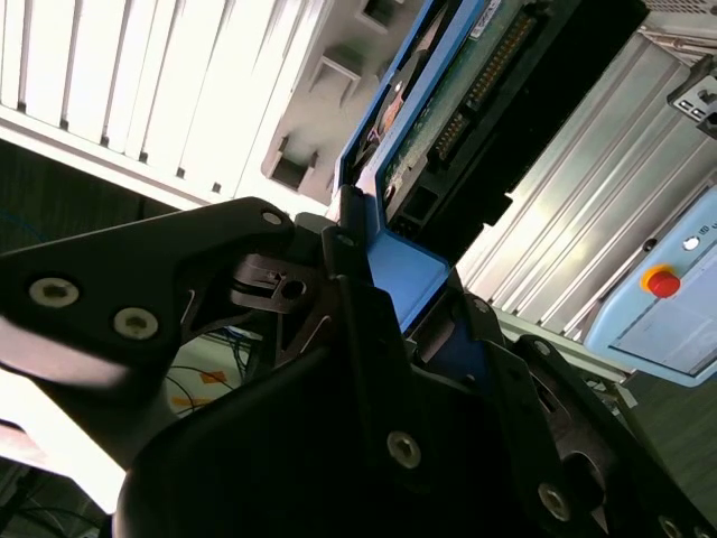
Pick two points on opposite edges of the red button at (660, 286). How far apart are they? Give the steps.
Physical size ≈ 2.7 cm
Opposite edges: (653, 294), (672, 275)
Size in pixels = √((672 - 653)² + (294 - 275)²) = 27 px
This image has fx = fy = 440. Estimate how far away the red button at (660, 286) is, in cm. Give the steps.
Depth = focal length · physical size / size in pixels = 440 · 2.7 / 27 = 44.0 cm
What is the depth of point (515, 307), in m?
0.568
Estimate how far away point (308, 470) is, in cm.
6.5
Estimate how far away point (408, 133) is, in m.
0.151
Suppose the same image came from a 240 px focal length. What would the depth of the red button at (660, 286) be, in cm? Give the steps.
Depth = focal length · physical size / size in pixels = 240 · 2.7 / 27 = 24.0 cm
